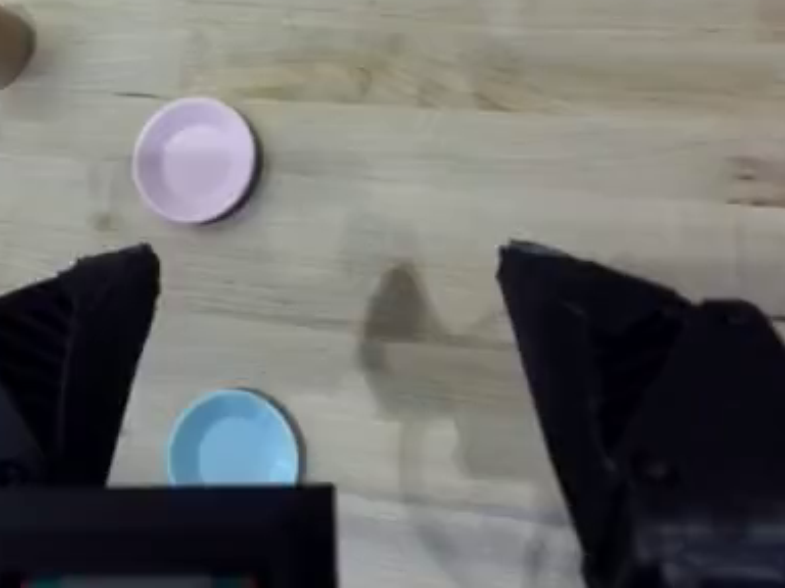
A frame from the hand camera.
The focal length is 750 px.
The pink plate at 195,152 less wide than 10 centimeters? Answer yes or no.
yes
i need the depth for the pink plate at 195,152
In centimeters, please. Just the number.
46.7
